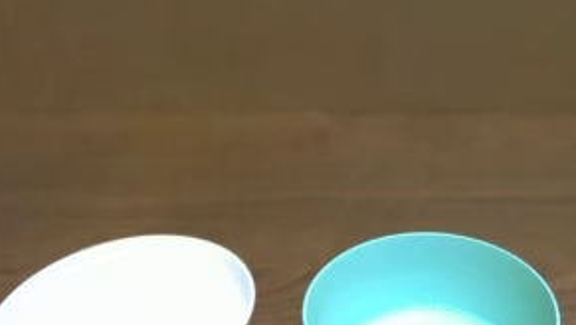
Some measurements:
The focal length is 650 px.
(1) What is the distance between point (76, 115) and point (321, 236), measured point to point? In m, please. A rough figure will do. Digits only.
Solution: 0.32
(2) What is the distance between point (388, 308) and point (553, 276), measured point to point? In m, please. A rough figure will do. Digits only.
Solution: 0.11
(3) What is the distance between point (103, 308) and point (70, 270), measured point to point? In m, please. A rough figure will do. Digits only.
Solution: 0.03
(4) Of point (406, 220) and point (70, 270), which sits deeper in the scene?
Solution: point (406, 220)
(5) closer one? point (76, 115) / point (321, 236)
Solution: point (321, 236)
(6) How far away does point (388, 308) sit from the point where this was shot? In m, please. A rough figure will do. Digits only.
Solution: 0.35
(7) In this picture, how far from the camera is point (553, 276)? In m, please. A rough figure will do. Digits only.
Solution: 0.37
